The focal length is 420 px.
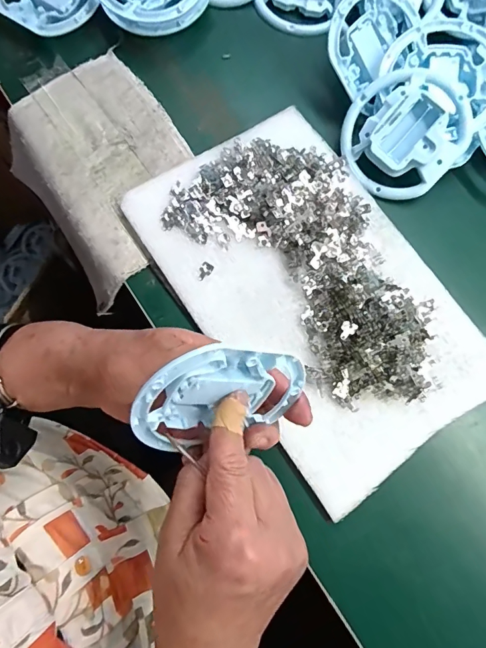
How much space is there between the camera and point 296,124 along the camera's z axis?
0.377 m

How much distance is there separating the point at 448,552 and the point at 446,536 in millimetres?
12

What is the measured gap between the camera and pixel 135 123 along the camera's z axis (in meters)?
0.386

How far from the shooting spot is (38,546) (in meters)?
0.307

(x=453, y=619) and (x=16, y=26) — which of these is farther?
(x=16, y=26)

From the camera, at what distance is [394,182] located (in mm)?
379

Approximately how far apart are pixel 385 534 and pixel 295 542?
0.400ft

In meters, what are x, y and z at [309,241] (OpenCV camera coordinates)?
(0.055, -0.069, 0.347)

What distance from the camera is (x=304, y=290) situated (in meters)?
0.347

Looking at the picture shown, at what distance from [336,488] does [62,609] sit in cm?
21.3

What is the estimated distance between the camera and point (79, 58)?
1.346ft

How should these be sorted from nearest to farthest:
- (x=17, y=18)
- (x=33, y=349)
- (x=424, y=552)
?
(x=33, y=349), (x=424, y=552), (x=17, y=18)

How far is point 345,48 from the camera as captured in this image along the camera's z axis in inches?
14.68

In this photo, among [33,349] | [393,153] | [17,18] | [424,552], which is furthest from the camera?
[17,18]

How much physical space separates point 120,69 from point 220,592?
0.439 meters

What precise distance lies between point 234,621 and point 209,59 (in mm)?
456

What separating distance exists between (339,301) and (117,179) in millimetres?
221

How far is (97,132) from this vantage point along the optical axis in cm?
38.3

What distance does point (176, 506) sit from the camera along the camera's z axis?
0.236 meters

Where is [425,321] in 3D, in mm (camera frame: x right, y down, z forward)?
(150, -2, 343)

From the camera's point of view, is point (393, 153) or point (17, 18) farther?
point (17, 18)

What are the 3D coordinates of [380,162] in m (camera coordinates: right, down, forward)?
(0.119, -0.139, 0.362)

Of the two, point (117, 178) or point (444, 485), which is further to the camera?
point (117, 178)
